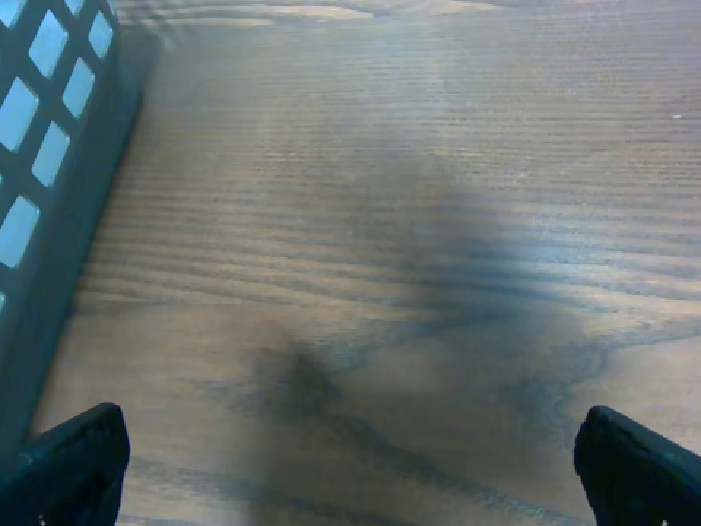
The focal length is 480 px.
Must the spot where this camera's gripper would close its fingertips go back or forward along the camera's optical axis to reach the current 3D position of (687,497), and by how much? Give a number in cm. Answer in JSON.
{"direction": "back", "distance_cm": 3.0}

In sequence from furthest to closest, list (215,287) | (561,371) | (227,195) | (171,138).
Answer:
(171,138) > (227,195) > (215,287) > (561,371)

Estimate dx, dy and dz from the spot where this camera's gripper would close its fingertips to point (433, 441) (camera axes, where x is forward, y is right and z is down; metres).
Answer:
(0.073, 0.031, 0.030)

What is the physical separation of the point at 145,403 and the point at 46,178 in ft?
0.32

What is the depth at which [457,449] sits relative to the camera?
0.17 meters

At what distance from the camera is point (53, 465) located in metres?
0.08

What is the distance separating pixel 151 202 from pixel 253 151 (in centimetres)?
5.5

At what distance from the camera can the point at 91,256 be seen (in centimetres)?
22.0

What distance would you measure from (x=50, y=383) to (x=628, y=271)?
0.784 feet

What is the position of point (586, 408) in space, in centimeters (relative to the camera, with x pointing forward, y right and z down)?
(16.6, 8.3, 5.1)

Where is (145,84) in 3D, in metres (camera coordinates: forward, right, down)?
(0.267, -0.116, -0.101)

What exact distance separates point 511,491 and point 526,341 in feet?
0.17

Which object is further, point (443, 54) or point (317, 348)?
point (443, 54)

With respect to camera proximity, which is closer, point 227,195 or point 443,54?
point 227,195

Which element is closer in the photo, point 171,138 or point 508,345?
point 508,345

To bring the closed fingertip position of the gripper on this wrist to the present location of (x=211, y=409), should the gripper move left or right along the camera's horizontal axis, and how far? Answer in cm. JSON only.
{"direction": "left", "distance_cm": 5.2}

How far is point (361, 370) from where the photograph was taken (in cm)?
18.2

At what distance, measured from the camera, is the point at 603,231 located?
0.19 meters

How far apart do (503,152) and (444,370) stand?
0.342ft

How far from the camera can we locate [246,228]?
216 millimetres

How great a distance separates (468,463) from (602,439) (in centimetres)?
8.6

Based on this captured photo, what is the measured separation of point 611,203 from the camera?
199 millimetres

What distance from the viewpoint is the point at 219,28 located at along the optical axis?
28.0cm

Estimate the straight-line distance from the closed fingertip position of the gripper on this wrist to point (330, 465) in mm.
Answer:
83

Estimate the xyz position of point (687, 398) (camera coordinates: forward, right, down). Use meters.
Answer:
(0.164, 0.117, 0.047)

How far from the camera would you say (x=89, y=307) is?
20.8 centimetres

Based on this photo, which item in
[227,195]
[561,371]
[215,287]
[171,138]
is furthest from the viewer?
[171,138]
